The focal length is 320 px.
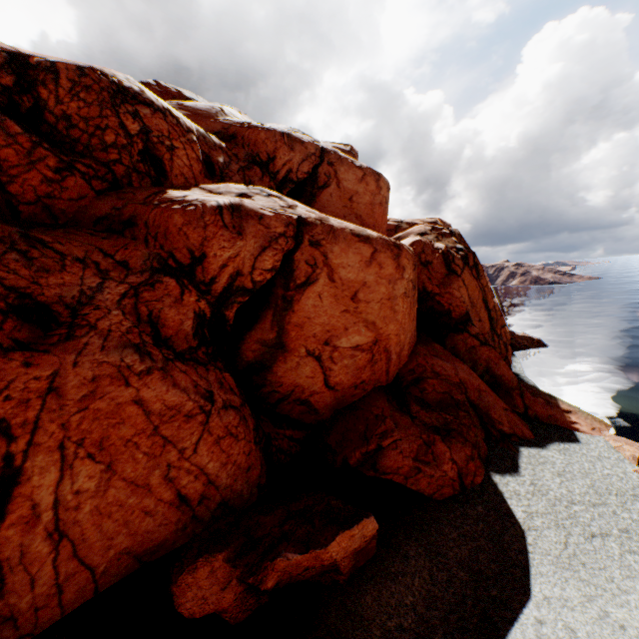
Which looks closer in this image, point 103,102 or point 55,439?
point 55,439

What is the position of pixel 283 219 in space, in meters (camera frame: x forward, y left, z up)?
(16.03, 1.83, 5.03)

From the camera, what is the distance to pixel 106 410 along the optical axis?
10055mm

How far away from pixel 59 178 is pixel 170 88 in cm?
2214

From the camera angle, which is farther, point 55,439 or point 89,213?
point 89,213

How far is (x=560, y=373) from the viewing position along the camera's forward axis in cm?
3188

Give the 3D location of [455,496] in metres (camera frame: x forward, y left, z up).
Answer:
(13.38, -5.71, -7.42)

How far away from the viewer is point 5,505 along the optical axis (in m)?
8.45

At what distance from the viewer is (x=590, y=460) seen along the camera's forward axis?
1716 cm

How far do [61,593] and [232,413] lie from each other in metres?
6.57

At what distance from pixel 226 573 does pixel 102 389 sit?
6523 millimetres

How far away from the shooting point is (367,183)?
103 feet

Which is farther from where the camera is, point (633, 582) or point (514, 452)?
point (514, 452)

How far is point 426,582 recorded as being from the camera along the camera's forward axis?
34.1 ft

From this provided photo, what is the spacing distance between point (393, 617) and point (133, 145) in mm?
21848

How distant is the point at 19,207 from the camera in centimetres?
1349

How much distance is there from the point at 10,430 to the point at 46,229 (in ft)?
24.9

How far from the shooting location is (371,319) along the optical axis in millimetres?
17969

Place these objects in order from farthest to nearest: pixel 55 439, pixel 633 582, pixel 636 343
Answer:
pixel 636 343 > pixel 633 582 > pixel 55 439

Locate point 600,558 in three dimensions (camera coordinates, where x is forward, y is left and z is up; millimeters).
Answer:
(11312, -9951, -8467)

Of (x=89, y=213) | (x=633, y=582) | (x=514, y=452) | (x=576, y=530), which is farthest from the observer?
(x=514, y=452)

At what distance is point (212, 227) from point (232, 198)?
2.65 m

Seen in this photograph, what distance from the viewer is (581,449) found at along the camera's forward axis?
59.4ft
